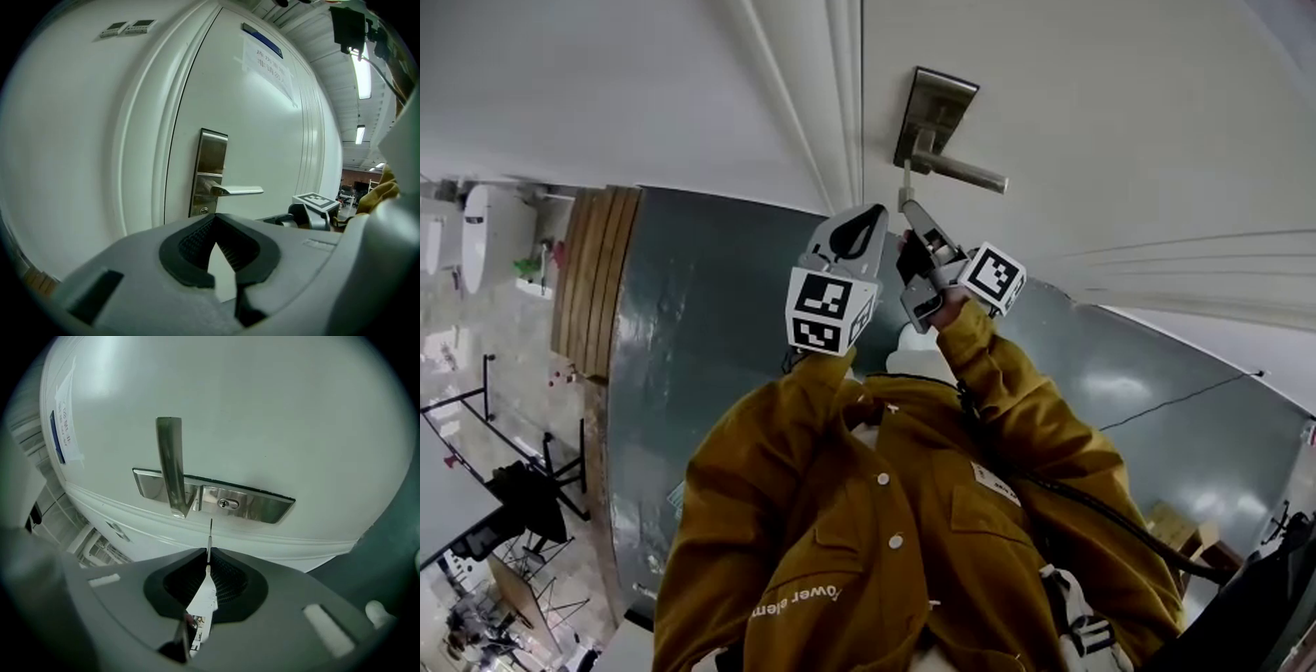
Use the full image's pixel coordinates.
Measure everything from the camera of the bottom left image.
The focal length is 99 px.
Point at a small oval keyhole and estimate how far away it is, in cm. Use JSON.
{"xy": [227, 504], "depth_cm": 17.8}
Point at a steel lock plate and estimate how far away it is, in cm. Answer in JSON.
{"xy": [269, 509], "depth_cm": 16.7}
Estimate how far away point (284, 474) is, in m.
0.133
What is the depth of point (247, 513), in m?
0.182
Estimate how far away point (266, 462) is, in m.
0.130
